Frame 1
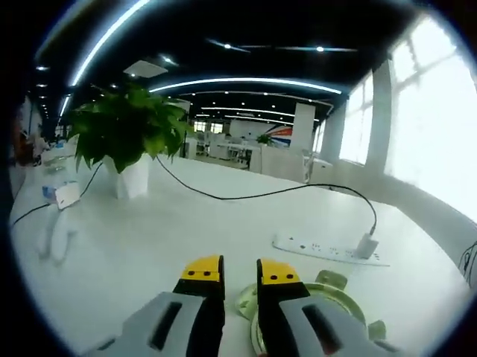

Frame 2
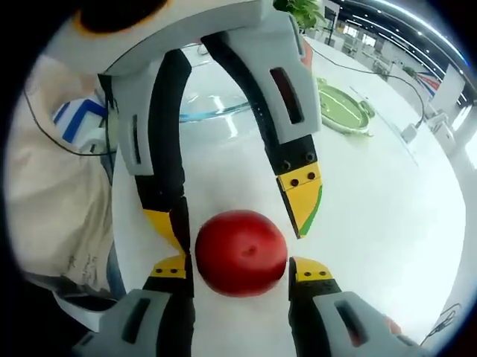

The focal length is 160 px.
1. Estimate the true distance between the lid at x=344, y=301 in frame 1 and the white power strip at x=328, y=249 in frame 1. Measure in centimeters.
15.0 cm
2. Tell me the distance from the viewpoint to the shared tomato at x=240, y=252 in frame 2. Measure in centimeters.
Approximately 8.5 cm.
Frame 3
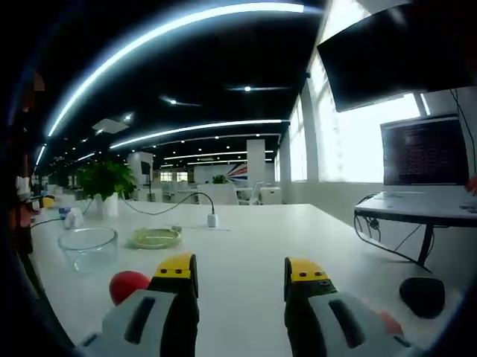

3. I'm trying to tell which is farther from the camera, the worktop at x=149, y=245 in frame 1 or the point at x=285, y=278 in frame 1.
The worktop at x=149, y=245 in frame 1 is the more distant one.
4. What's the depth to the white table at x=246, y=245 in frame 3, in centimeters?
Its depth is about 40.7 cm.
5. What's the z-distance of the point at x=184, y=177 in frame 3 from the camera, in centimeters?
498.5 cm or so.
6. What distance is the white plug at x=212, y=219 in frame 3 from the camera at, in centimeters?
Depth: 57.6 cm.
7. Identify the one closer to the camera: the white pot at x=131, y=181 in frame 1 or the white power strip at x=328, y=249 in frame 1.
It's the white power strip.
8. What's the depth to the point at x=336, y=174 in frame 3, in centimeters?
150.6 cm or so.
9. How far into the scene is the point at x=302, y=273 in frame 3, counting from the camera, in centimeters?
About 8.0 cm from the camera.
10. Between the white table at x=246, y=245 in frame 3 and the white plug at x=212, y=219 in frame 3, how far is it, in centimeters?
Somewhere around 21.5 cm.
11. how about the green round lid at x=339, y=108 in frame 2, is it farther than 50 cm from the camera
no
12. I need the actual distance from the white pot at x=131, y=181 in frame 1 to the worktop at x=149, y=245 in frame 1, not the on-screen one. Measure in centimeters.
My estimate is 22.3 cm.
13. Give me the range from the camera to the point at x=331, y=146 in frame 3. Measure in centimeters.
160.2 cm or so.
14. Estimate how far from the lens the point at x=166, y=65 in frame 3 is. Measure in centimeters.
The depth is 183.0 cm.
